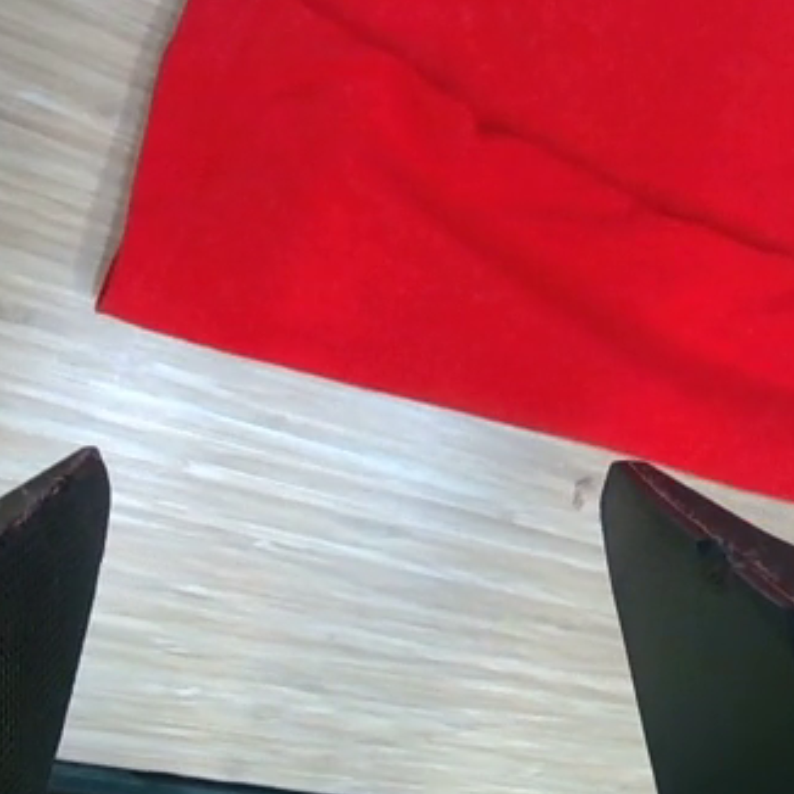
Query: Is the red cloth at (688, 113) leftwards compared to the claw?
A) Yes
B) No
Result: B)
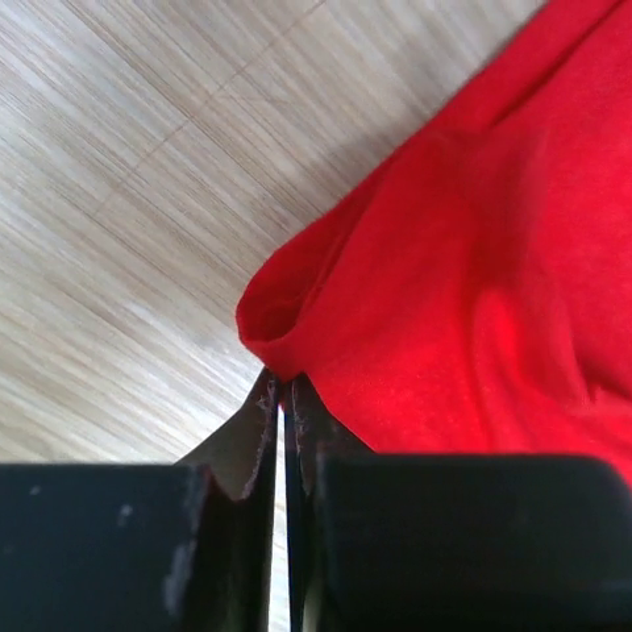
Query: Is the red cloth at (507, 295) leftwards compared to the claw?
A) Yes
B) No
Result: B)
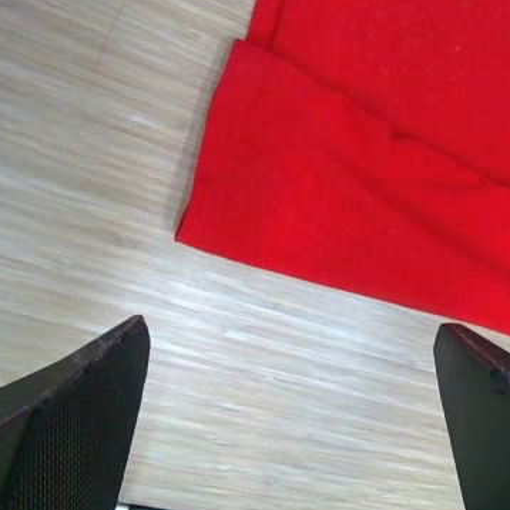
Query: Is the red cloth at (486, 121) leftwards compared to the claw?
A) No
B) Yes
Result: A)
